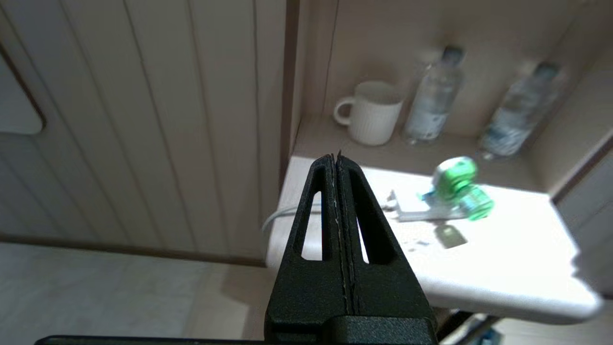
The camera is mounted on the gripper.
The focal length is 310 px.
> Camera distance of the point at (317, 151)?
585 millimeters
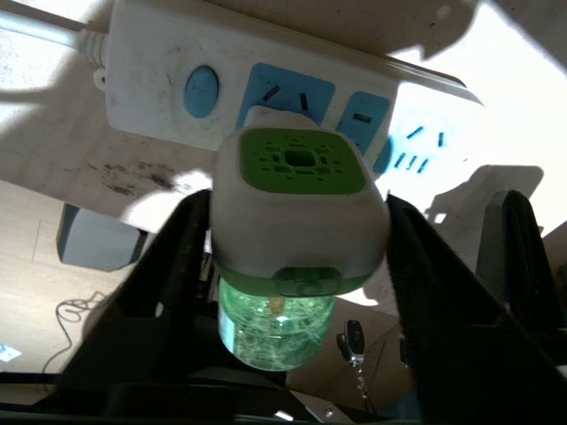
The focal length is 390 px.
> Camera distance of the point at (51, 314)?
1456 millimeters
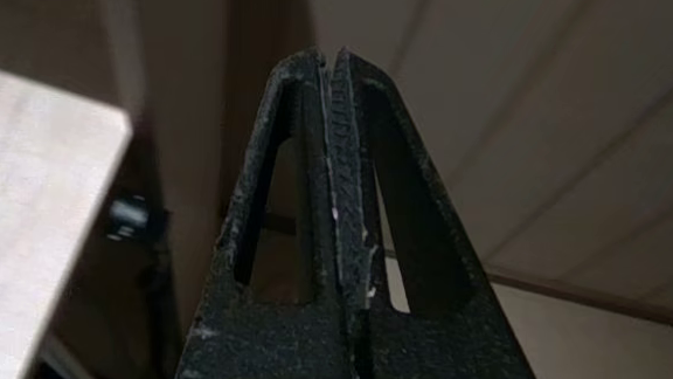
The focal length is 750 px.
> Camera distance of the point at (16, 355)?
415 millimeters
